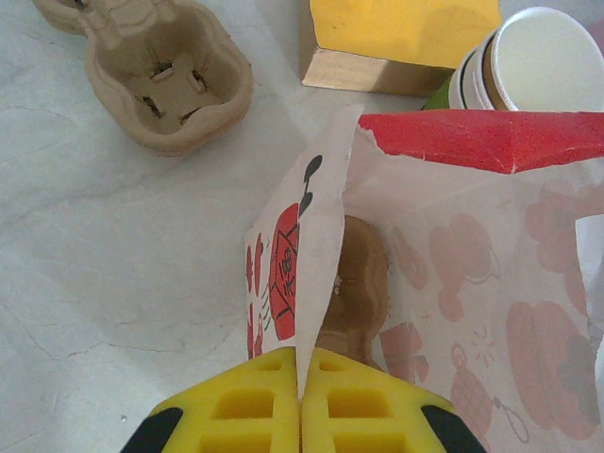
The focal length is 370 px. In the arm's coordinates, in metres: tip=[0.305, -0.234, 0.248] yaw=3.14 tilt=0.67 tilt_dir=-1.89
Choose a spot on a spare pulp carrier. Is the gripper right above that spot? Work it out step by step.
Spare pulp carrier: pixel (170, 81)
Where the gripper would land: (232, 317)
Offset right in the image ≈ -0.058 m
Offset up in the image ≈ 0.194 m
Image right, in the arm's axes = (cos(yaw), sin(yaw)) = (cos(3.14), sin(3.14)) = (-1.000, 0.002)
Image up, in the arm's axes = (-sin(yaw), cos(yaw)) = (-0.002, -1.000)
Move = offset right × image right + offset up × image up = -0.058 × (-1.000, 0.002) + 0.194 × (-0.002, -1.000) = (0.058, -0.194) m
Goal = tip + move = (0.305, -0.234) + (0.058, -0.194) = (0.363, -0.428) m
Distance to move = √(0.058² + (-0.194)²) = 0.202 m
Lined up (within 0.02 m)? 0.202 ≥ 0.02, so no
